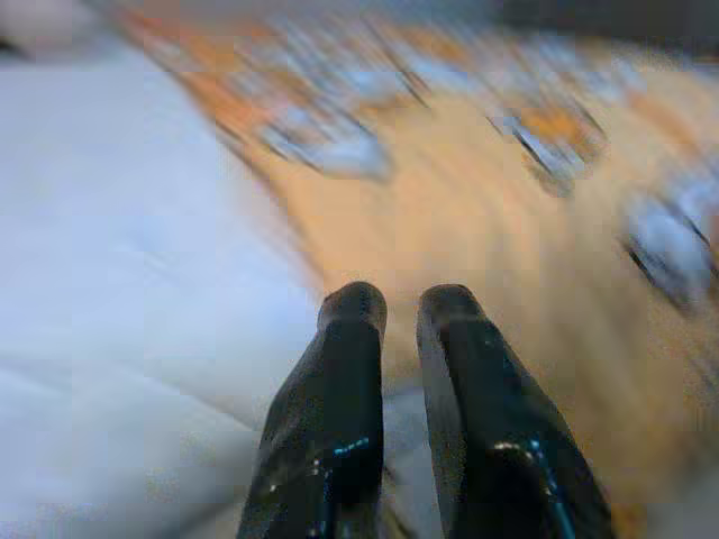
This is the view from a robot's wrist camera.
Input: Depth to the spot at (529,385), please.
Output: Approximately 7 cm
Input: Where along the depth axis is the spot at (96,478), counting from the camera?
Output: Approximately 27 cm
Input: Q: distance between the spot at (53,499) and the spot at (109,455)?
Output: Approximately 3 cm
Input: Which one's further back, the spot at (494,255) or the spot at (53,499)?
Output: The spot at (494,255)
